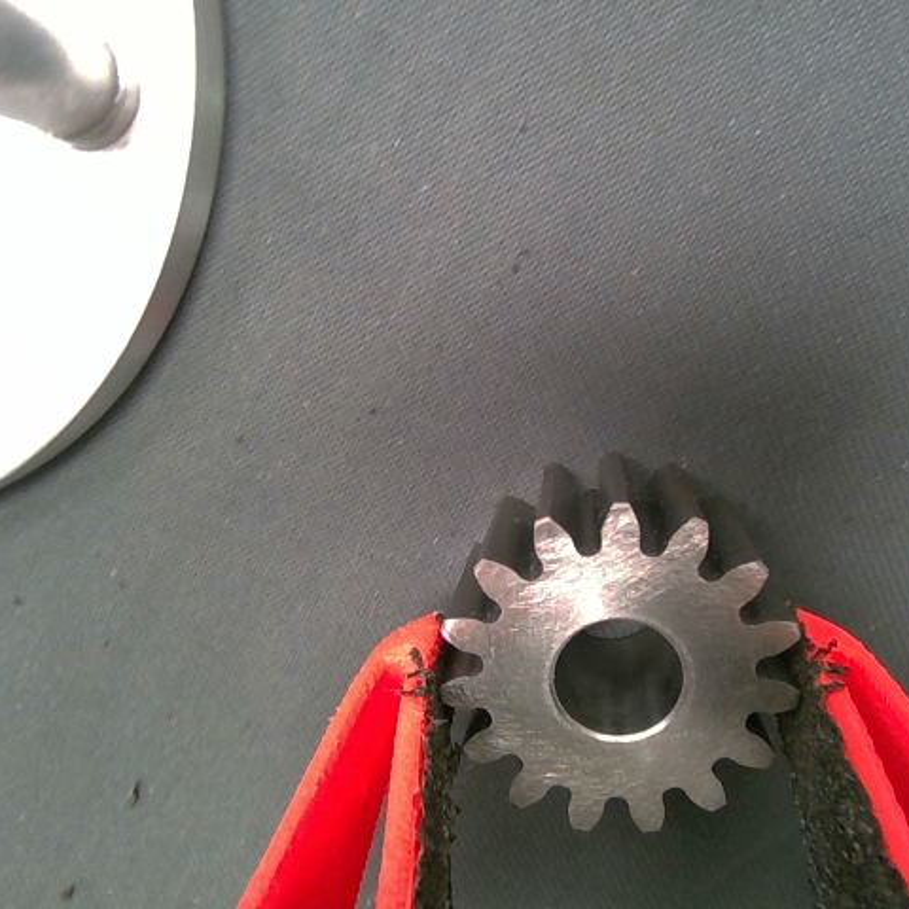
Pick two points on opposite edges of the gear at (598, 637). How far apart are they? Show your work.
Physical span ≈ 3.8 cm
Opposite edges: (492, 531), (720, 759)
Span in pixels = √((720 - 492)² + (759 - 531)²) = 322 px
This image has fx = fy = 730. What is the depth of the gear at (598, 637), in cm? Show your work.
Distance = focal length · physical span / span in pixels = 730 · 3.8 / 322 = 8.6 cm
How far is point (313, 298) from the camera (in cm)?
10.3
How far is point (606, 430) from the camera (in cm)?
10.5
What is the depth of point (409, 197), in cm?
10.0
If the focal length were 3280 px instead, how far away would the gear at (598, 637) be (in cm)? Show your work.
Distance = focal length · physical span / span in pixels = 3280 · 3.8 / 322 = 38.7 cm
